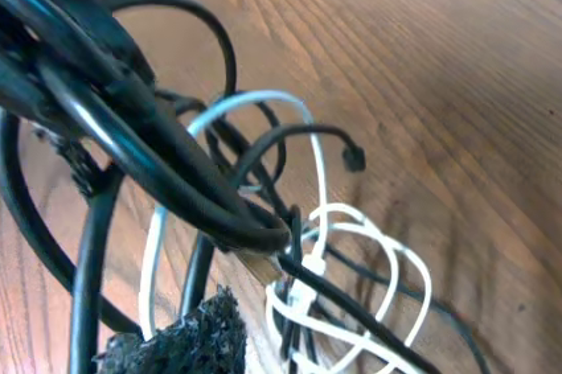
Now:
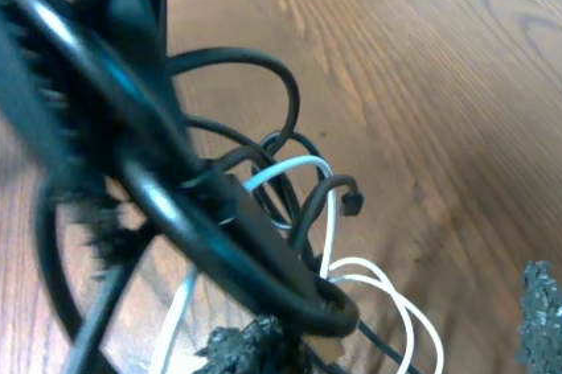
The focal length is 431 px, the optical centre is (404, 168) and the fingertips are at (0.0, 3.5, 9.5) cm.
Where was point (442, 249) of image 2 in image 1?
[419, 184]
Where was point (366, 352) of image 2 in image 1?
[354, 285]
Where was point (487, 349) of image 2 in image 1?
[475, 268]
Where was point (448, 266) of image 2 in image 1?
[429, 200]
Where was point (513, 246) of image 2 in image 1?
[491, 164]
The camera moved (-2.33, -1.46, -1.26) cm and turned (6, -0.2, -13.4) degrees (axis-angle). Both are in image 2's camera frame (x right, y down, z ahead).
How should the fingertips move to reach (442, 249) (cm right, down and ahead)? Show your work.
Match in image 1: (419, 184)
Lens distortion: small
Corrected for the turn = (419, 184) rotated by (-6, 0.2, 13.4) degrees = (411, 232)
Shift in x = 411 − 442 = -31 px
Pixels from centre = 411 − 404 = 7 px
Depth = (focal length × move right − pixels from centre × move ahead) / shift = (431 × (-2.33) − 7 × (-1.26)) / (-31) = (-1004.23 − (-8.82)) / (-31) = -995.41 / (-31) = 32.1 cm
Right of the camera = (x − centre x) × depth / focal length = (442 − 404) × 32.1 / 431 = 2.8 cm
Down from the camera = (y − centre y) × depth / focal length = (249 − 168) × 32.1 / 431 = 6.0 cm
Offset = (right, down, depth) − fingertips = (2.8, 6.0, 32.1) − (0.0, 3.5, 9.5) = (2.8, 2.5, 22.6) cm
Between the fingers? no
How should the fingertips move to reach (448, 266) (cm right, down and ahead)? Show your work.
Match in image 1: (429, 200)
Lens distortion: small
Corrected for the turn = (429, 200) rotated by (-6, 0.2, 13.4) degrees = (417, 251)
Shift in x = 417 − 448 = -31 px
Pixels from centre = 417 − 404 = 13 px
Depth = (focal length × move right − pixels from centre × move ahead) / shift = (431 × (-2.33) − 13 × (-1.26)) / (-31) = (-1004.23 − (-16.38)) / (-31) = -987.85 / (-31) = 31.9 cm
Right of the camera = (x − centre x) × depth / focal length = (448 − 404) × 31.9 / 431 = 3.3 cm
Down from the camera = (y − centre y) × depth / focal length = (266 − 168) × 31.9 / 431 = 7.3 cm
Offset = (right, down, depth) − fingertips = (3.3, 7.3, 31.9) − (0.0, 3.5, 9.5) = (3.3, 3.8, 22.4) cm
Between the fingers? no
